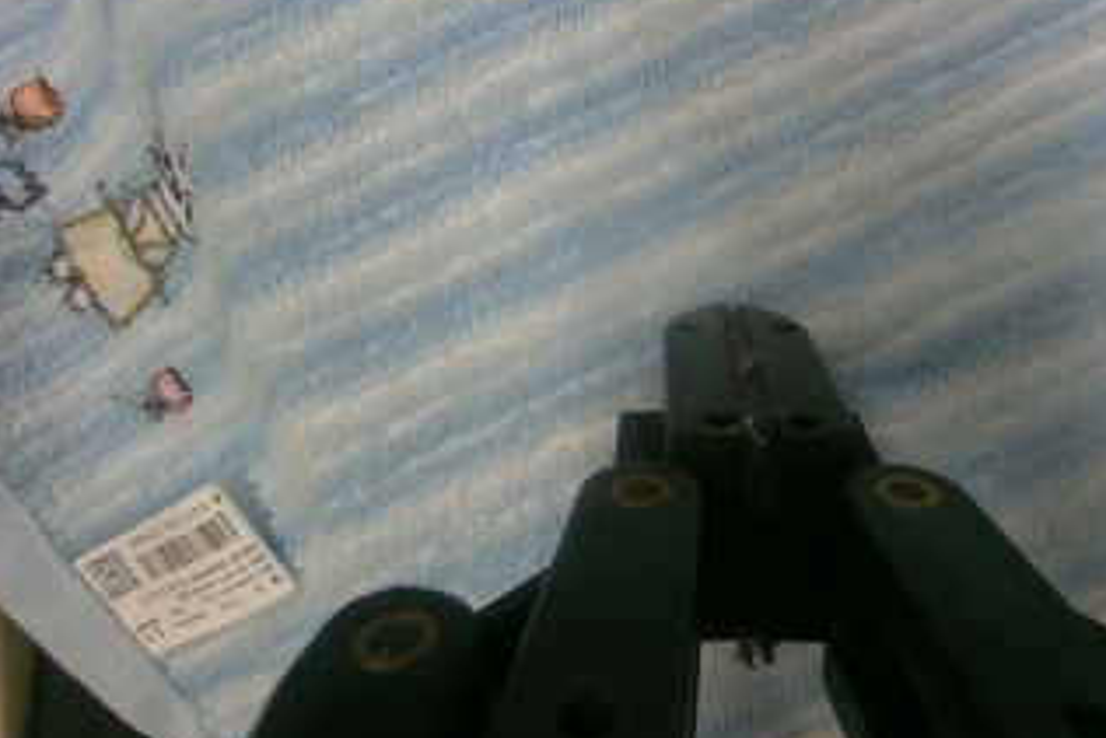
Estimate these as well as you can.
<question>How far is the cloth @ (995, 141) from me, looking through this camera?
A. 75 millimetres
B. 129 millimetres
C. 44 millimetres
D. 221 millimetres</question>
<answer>B. 129 millimetres</answer>
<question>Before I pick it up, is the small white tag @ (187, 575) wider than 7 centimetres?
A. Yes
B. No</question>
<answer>B. No</answer>
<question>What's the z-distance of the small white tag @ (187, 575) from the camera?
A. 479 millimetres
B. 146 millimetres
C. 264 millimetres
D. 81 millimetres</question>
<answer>B. 146 millimetres</answer>
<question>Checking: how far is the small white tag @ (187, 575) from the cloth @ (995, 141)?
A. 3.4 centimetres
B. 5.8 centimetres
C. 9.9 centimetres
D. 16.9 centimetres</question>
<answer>D. 16.9 centimetres</answer>
